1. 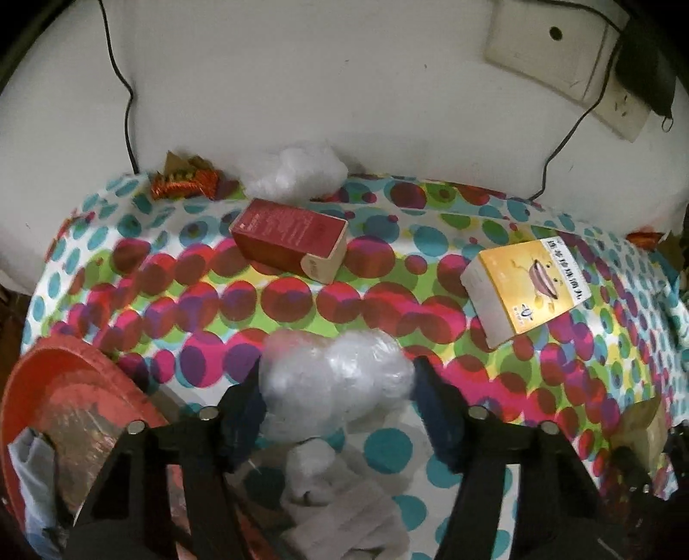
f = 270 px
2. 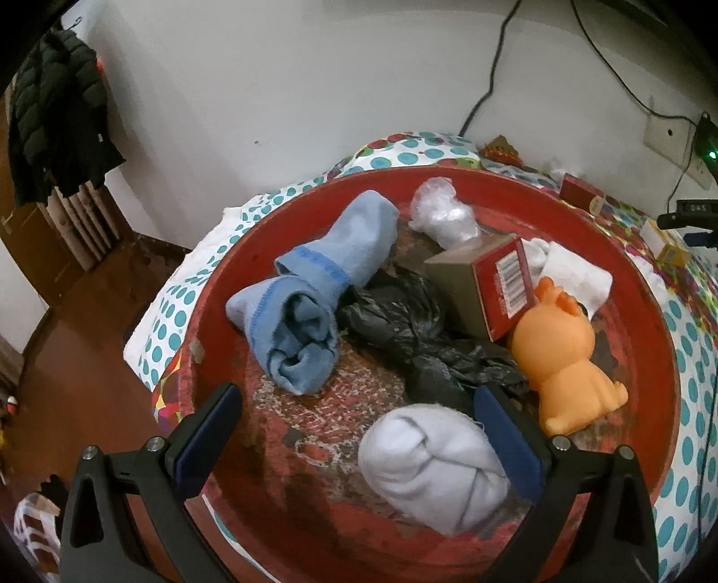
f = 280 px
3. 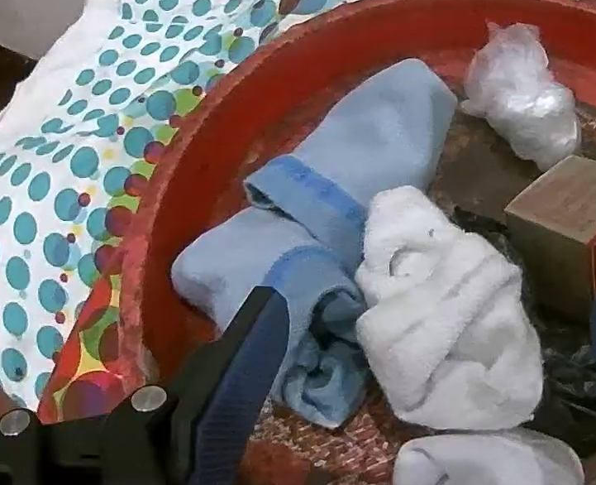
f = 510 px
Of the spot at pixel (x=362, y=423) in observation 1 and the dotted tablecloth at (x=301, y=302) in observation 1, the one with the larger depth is the dotted tablecloth at (x=301, y=302) in observation 1.
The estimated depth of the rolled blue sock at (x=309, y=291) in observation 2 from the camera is 125 millimetres.
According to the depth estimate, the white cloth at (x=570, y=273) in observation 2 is 129 millimetres from the camera.
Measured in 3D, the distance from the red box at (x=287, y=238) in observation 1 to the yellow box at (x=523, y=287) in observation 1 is 130 millimetres.
